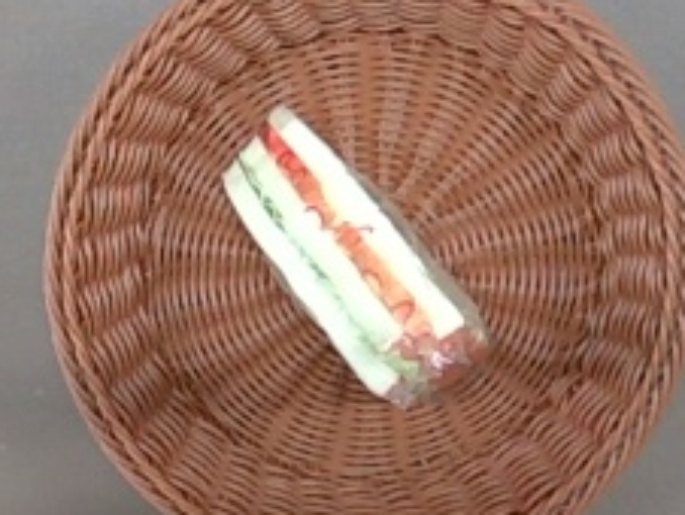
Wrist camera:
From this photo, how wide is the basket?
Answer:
11.5 inches
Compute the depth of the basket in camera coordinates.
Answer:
22.7 inches
